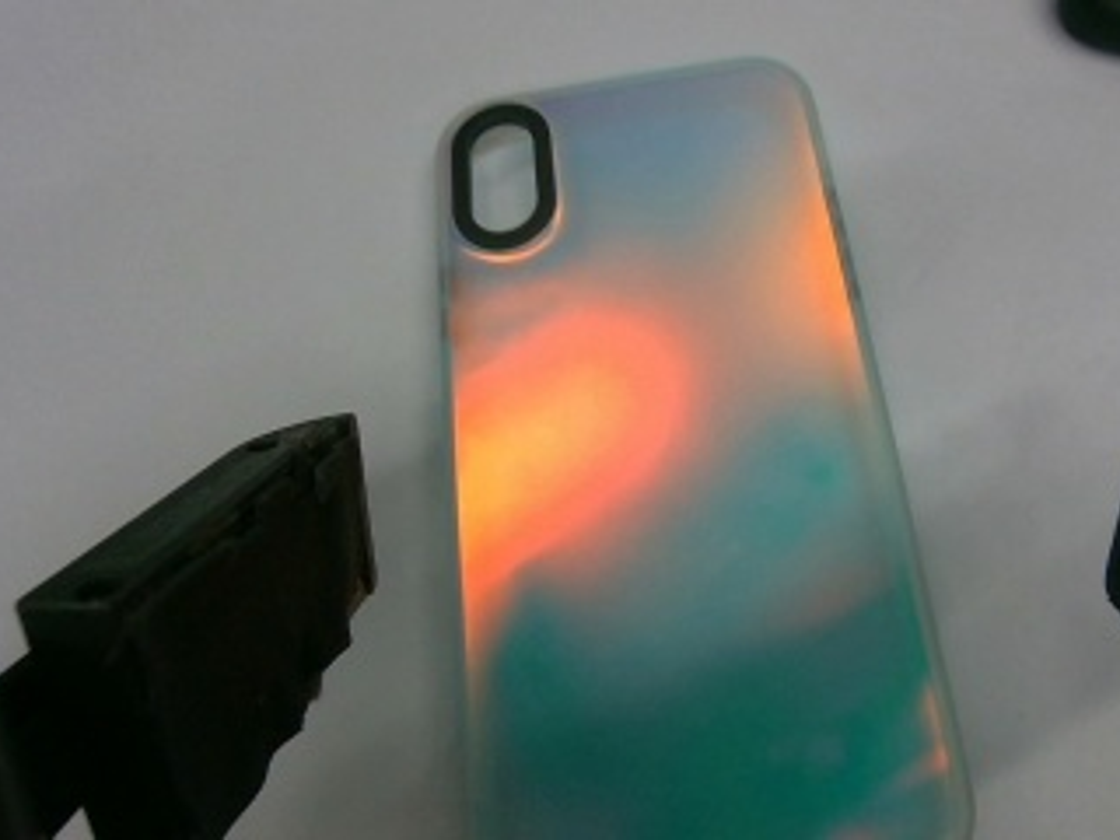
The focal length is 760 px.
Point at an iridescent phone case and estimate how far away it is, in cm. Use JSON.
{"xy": [698, 509], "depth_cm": 12.4}
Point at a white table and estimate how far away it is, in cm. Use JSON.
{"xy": [138, 211], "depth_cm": 15.7}
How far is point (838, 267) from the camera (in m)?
0.136
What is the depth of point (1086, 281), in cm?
14.1
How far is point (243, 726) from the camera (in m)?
0.067
